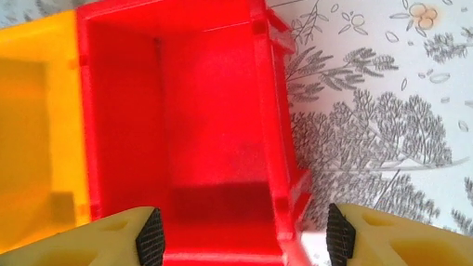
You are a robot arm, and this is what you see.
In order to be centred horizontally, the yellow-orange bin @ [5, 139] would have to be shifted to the right.
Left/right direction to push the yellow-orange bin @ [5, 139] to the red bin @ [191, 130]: right.
